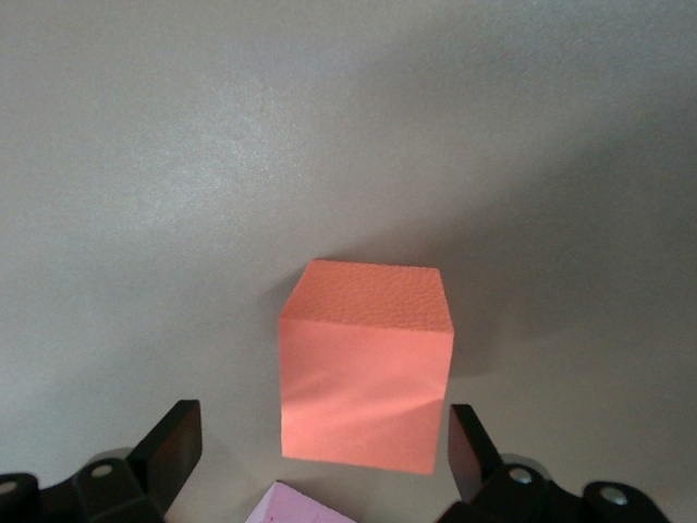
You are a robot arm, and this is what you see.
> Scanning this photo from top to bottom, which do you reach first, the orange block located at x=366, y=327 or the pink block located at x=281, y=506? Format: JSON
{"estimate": "the orange block"}
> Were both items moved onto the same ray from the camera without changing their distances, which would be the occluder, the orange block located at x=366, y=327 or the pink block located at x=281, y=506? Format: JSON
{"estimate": "the orange block"}
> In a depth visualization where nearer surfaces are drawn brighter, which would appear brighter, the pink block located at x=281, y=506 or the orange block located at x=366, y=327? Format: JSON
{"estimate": "the orange block"}
